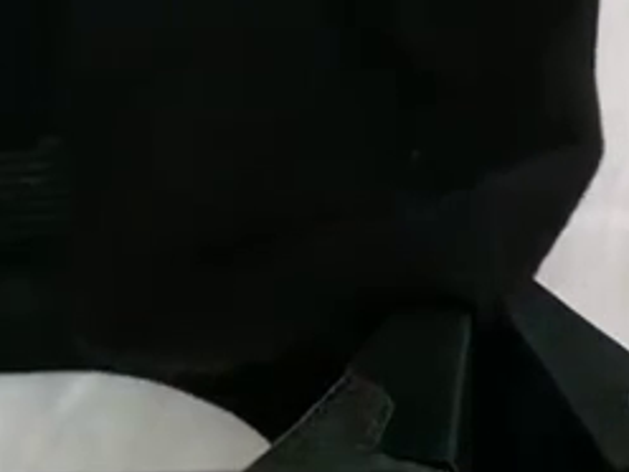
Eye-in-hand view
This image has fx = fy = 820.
How far does the point at [493, 290] lie from the point of view of this shot? No need to be exact. Don't use digits.
Ten centimetres.
How far does the point at [544, 333] lie from the point of view of this shot? No need to be exact. Don't use digits.
Eight centimetres.
How far does the point at [186, 442] lie from the point of view of this shot? No need to be exact. Don't use digits.
Nineteen centimetres.
How far does the point at [130, 404] lie from the point of view of this shot? No need to be exact. Don't use digits.
Nineteen centimetres.
How far does the point at [597, 341] lie from the point of view of this shot? No need to be exact. Don't use digits.
Eight centimetres.
How far does the point at [442, 338] lie from the point of view of this shot? No need to be exact. Don't use digits.
Eight centimetres.
